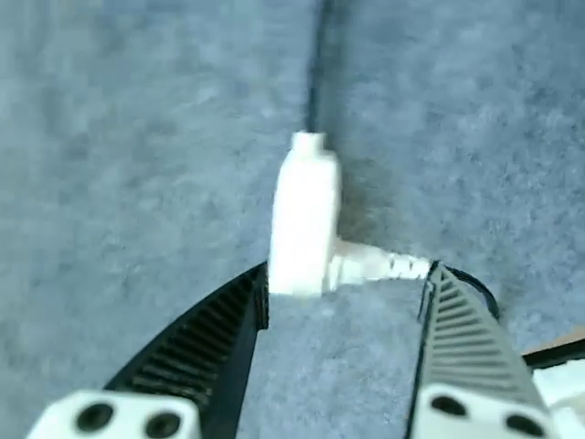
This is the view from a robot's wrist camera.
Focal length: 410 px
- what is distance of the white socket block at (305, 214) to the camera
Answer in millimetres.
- 148 mm
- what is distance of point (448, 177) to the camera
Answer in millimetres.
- 163 mm
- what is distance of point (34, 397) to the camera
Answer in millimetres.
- 228 mm
